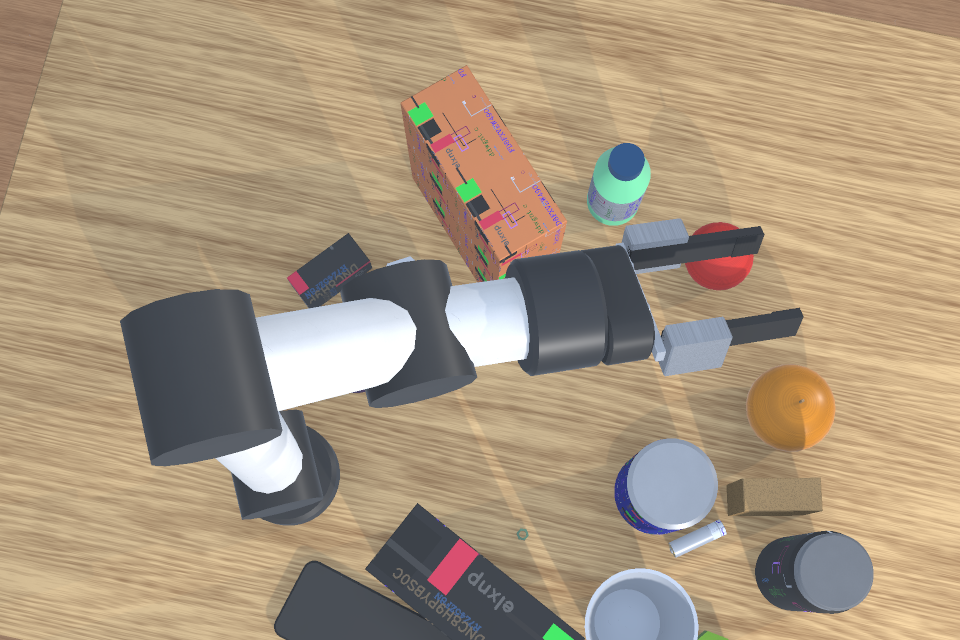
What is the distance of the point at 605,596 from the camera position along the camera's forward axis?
44.21 inches

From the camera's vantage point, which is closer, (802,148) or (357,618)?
(357,618)

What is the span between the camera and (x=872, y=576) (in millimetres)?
989

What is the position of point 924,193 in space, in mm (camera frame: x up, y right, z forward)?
(119, 417, 1207)

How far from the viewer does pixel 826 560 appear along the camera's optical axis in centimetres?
99.1

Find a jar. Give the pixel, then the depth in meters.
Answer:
(815, 572), 0.989 meters

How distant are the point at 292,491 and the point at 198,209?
324mm

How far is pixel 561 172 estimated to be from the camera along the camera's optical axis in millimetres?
1211

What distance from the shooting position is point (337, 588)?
1125 millimetres

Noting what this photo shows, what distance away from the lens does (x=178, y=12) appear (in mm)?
1244

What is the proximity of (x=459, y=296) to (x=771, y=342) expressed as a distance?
0.488 m

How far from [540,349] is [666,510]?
12.50 inches

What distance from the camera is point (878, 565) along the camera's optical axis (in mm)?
1138

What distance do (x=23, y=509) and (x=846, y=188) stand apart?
808 mm

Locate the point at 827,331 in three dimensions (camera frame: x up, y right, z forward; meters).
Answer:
(-0.011, 0.319, 1.180)

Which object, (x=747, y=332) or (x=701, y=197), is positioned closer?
(x=747, y=332)

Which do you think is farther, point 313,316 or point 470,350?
point 470,350

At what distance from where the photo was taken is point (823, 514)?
114.7 centimetres
